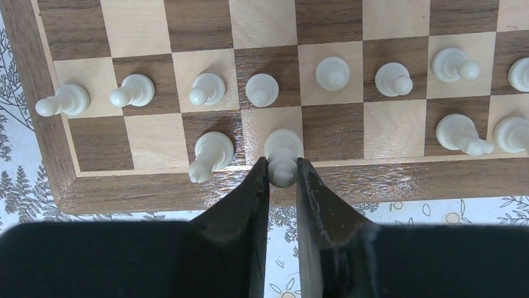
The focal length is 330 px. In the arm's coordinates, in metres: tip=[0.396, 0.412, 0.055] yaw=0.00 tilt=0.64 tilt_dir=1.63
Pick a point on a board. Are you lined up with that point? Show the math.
Board: at (164, 8)
Going straight down, the gripper lands at: (284, 164)
Offset right in the picture ~ -0.058 m
Offset up in the picture ~ 0.070 m
Picture right, in the arm's axes = (cos(yaw), sin(yaw)) = (cos(0.00), sin(0.00)) = (1.000, 0.000)
Picture up, in the arm's axes = (-sin(yaw), cos(yaw)) = (0.000, 1.000)
Move = offset right * picture right + offset up * picture up = -0.058 * (1.000, 0.000) + 0.070 * (0.000, 1.000) = (-0.058, 0.070) m
Goal = tip + move = (0.396, 0.412) + (-0.058, 0.070) = (0.338, 0.482) m
Length of the move = sqrt((-0.058)**2 + 0.070**2) = 0.091 m
Lined up (within 0.02 m)? 0.091 >= 0.02, so no
